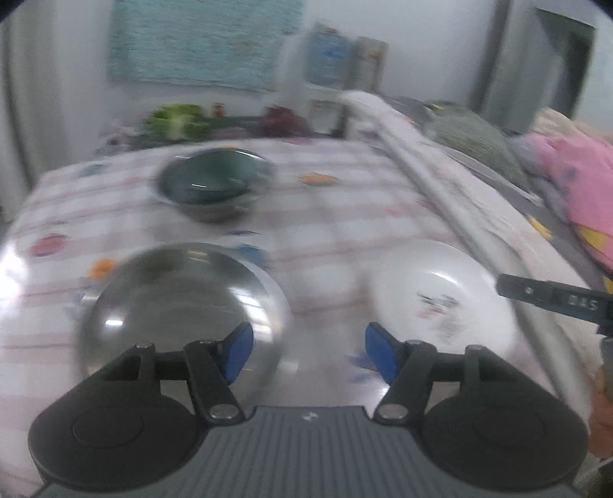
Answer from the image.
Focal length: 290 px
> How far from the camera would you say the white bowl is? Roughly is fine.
31 centimeters
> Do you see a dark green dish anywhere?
Yep
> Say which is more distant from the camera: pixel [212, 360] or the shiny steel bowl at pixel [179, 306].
The shiny steel bowl at pixel [179, 306]
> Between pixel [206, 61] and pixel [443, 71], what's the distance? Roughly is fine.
193 centimeters
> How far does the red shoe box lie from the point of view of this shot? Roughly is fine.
I can't tell, because I don't see any red shoe box.
